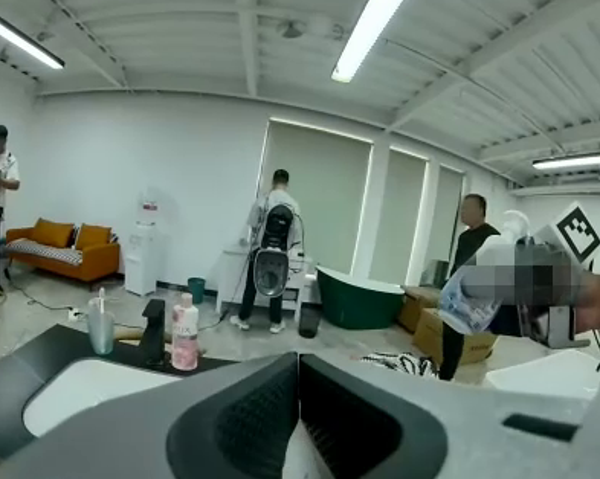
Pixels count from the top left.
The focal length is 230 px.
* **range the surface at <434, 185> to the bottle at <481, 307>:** 3.78 meters
